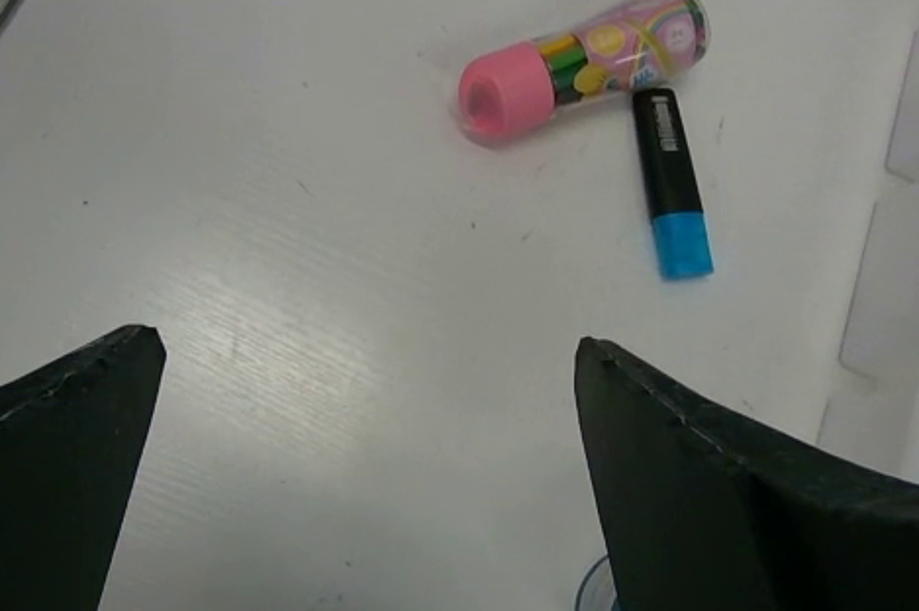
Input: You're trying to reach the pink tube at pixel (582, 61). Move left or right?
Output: right
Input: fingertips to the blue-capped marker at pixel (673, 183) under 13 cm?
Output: Nope
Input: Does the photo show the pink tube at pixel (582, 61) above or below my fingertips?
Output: Above
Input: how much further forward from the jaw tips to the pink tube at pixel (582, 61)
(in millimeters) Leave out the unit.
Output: 238
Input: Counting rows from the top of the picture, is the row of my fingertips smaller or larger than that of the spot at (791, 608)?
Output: Smaller
